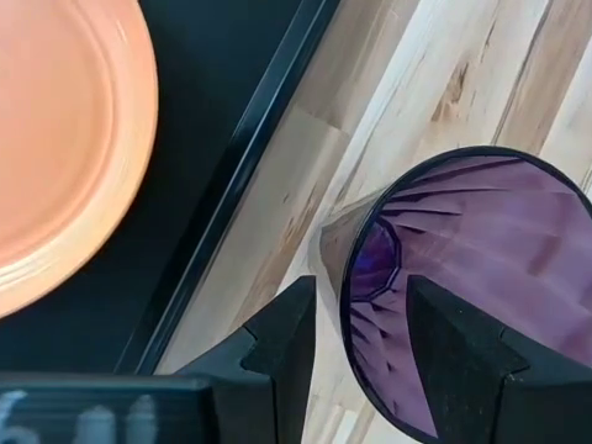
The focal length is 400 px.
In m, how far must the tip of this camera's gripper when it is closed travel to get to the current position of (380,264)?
0.150

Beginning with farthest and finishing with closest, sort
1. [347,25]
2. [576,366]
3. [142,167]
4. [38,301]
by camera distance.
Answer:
[347,25], [38,301], [142,167], [576,366]

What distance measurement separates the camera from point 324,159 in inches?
10.48

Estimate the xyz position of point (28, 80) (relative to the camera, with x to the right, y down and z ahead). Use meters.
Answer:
(-0.151, -0.080, 0.239)

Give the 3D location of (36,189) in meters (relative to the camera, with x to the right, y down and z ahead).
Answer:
(-0.147, -0.019, 0.239)

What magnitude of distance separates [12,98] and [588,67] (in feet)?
1.285

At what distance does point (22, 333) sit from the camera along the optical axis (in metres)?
0.244

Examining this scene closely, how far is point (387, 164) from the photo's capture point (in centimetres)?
27.1

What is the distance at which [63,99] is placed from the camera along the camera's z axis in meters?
0.241

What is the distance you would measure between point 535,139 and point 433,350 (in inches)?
10.45

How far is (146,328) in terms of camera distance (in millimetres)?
249

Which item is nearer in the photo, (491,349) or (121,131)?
(491,349)

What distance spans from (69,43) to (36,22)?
2.1cm

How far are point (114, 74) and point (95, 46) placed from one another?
0.020m

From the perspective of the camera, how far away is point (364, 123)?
269 millimetres

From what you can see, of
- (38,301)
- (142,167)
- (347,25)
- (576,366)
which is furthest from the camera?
(347,25)

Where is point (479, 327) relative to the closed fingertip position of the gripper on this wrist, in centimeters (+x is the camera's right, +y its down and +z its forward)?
(1.5, 0.0, -3.6)

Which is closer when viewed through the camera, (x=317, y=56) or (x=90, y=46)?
(x=90, y=46)

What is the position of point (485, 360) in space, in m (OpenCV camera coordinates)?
(0.031, 0.023, 0.062)

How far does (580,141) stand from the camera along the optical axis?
0.288m

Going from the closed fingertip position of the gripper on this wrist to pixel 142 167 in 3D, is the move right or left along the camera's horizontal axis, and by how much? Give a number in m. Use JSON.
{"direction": "left", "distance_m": 0.100}

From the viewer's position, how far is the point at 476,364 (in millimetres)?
65

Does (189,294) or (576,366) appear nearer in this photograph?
(576,366)

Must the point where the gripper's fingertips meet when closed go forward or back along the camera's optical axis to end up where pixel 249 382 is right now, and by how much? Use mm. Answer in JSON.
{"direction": "back", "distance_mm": 59}

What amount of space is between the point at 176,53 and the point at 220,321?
16.9 cm

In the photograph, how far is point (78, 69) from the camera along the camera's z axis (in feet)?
0.788

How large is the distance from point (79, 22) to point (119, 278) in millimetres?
148
